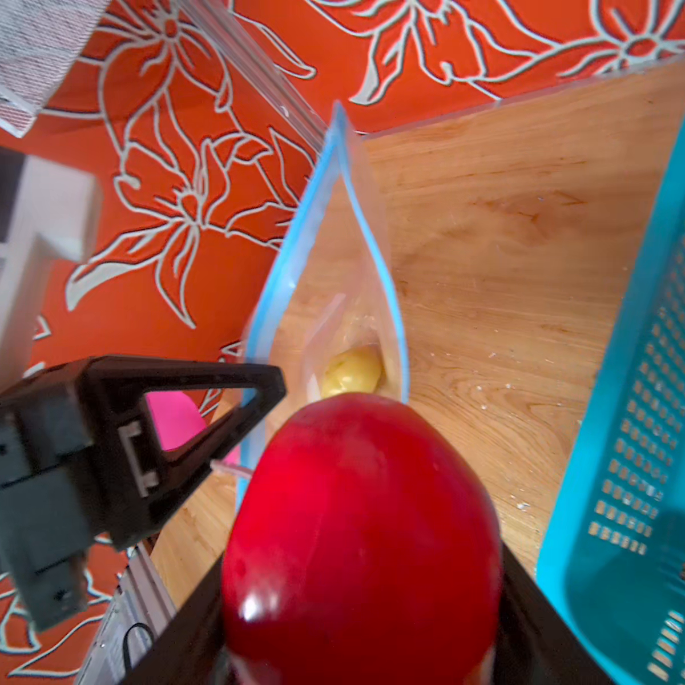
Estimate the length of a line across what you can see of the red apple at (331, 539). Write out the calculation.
True size ≈ 5.0 cm
Endpoints: (229, 539), (499, 539)
Size in pixels = 499 - 229 = 270 px
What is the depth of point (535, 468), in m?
0.31
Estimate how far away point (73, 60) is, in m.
0.42
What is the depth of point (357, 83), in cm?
59.7
